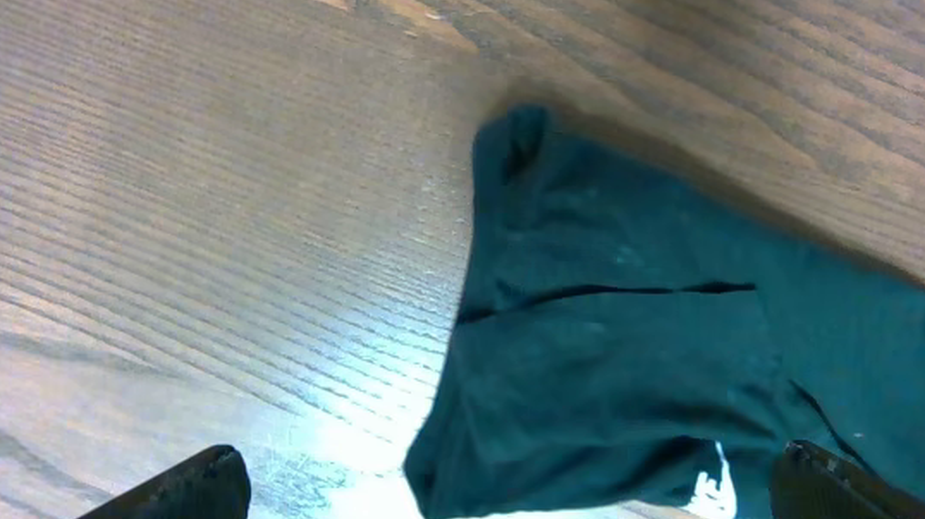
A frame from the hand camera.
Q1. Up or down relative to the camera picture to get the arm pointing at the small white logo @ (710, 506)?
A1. down

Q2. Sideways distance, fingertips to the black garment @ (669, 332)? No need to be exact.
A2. 3 inches to the right

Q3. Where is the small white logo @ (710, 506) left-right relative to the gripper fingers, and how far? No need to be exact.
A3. 4 inches to the right

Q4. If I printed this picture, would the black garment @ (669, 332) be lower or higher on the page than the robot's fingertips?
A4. higher

